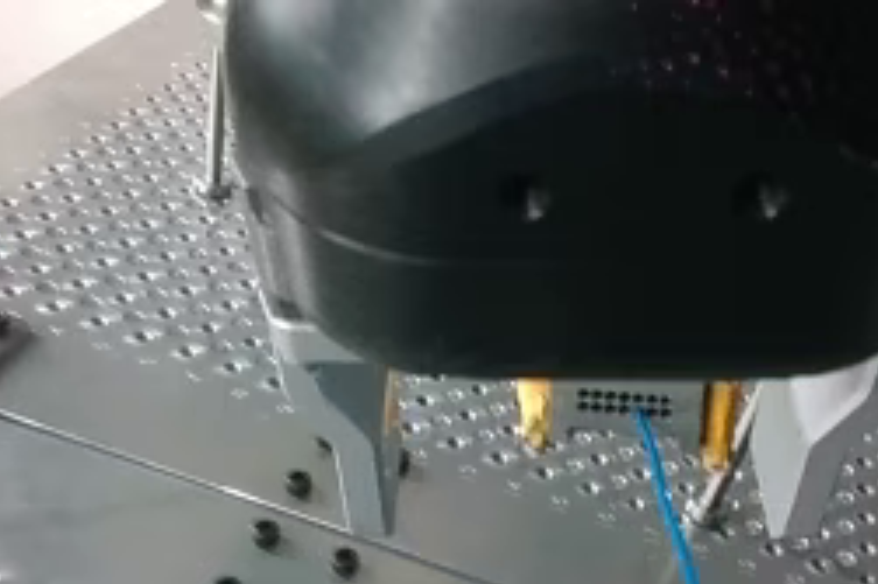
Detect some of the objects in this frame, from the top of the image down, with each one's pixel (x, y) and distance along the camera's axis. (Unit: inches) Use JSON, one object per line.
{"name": "metal post", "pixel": [215, 183], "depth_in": 21.6}
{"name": "black screw", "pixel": [264, 533], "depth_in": 15.1}
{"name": "black screw", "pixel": [344, 561], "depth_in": 15.1}

